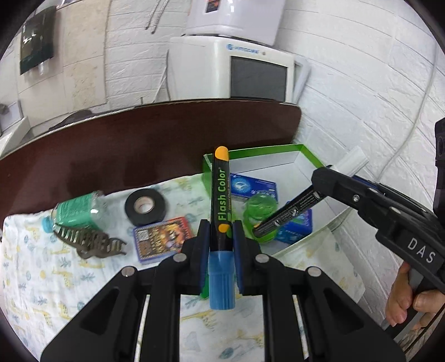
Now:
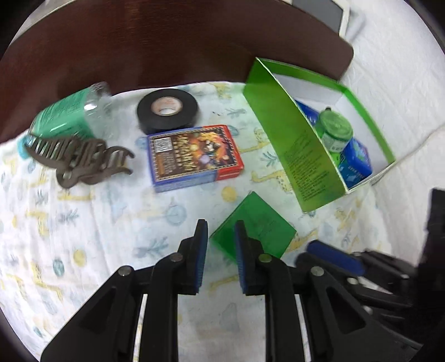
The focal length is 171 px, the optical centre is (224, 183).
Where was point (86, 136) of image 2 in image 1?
[94, 228]
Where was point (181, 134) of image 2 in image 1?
[154, 227]
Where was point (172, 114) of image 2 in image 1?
[147, 212]
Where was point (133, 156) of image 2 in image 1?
[125, 244]
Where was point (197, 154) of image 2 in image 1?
[164, 241]
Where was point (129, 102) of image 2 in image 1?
[120, 199]
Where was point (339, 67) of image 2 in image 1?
[289, 129]
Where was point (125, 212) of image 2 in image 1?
hidden
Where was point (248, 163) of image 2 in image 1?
hidden
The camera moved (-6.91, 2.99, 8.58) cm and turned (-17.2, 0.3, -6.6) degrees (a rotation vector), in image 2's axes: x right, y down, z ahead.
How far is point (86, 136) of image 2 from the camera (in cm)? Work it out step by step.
Same point in image 1: (94, 228)
Lens distortion: too large to triangulate
Depth ≈ 12.4 cm
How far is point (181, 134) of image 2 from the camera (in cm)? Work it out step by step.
Same point in image 1: (154, 227)
Lens distortion: too large to triangulate
Depth ≈ 16.3 cm
